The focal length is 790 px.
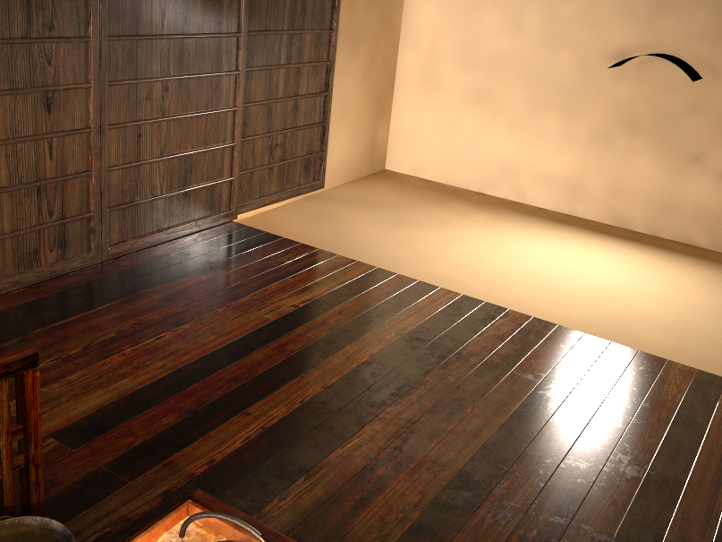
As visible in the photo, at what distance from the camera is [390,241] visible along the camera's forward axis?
4482mm

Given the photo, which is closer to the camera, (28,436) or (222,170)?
(28,436)

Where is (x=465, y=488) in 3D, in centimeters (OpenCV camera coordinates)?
(31, 64, 236)

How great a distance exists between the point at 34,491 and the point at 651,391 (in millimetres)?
2187

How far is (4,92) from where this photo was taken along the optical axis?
3.00m

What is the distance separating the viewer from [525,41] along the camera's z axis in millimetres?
5117

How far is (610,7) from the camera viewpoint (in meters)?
4.78

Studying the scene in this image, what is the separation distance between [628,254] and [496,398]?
214 cm

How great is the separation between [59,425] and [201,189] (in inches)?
75.5

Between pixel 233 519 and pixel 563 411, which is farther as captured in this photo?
pixel 563 411

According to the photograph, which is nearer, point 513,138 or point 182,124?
point 182,124

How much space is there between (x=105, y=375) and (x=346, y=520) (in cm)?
106

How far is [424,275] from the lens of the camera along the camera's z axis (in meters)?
4.06

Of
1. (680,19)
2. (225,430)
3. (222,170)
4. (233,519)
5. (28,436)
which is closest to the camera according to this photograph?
(233,519)

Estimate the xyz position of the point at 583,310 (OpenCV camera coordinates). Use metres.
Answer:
(1.07, 0.19, 3.84)

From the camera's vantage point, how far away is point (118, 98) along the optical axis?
3.49 metres

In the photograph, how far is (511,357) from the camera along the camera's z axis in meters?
3.19

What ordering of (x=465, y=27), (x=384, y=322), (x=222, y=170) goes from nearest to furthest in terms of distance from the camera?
(x=384, y=322) → (x=222, y=170) → (x=465, y=27)

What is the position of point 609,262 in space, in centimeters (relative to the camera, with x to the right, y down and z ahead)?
(141, -5, 450)

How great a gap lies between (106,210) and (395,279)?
1.39 meters

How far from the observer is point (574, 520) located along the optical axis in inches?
89.7

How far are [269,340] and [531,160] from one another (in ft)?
9.36

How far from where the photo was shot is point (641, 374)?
3.16 meters
